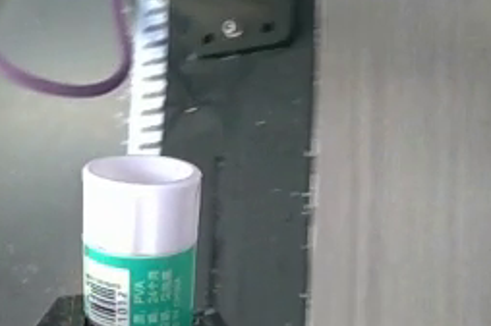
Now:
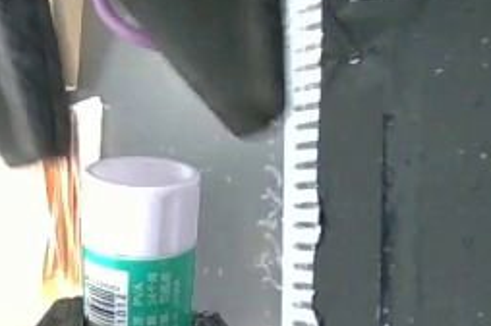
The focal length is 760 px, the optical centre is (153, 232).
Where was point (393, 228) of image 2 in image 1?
[220, 253]
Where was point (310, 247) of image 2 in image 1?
hidden
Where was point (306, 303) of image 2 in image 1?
hidden
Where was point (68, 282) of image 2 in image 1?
out of view
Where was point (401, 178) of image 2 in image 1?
[227, 210]
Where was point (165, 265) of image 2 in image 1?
moved
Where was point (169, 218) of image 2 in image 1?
moved
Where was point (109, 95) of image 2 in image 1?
out of view
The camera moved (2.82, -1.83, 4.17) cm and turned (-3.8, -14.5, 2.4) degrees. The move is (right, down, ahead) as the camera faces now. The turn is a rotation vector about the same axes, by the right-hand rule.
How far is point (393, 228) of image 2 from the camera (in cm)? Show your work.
Match in image 1: (220, 253)
Lens distortion: small
Corrected for the turn = (220, 253) rotated by (3.8, 14.5, -2.4) degrees = (423, 195)
Parallax in y = 195 - 228 = -33 px
Pixels from centre = 195 - 232 = -37 px
Depth = (focal length * move down - pixels from centre * move ahead) / parallax = (760 * (-1.83) - (-37) * 4.17) / (-33) = (-1390.8 - (-154.29)) / (-33) = -1236.51 / (-33) = 37.5 cm
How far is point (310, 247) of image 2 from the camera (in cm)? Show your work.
Match in image 1: hidden, so can't triangulate
Estimated depth: about 41.4 cm
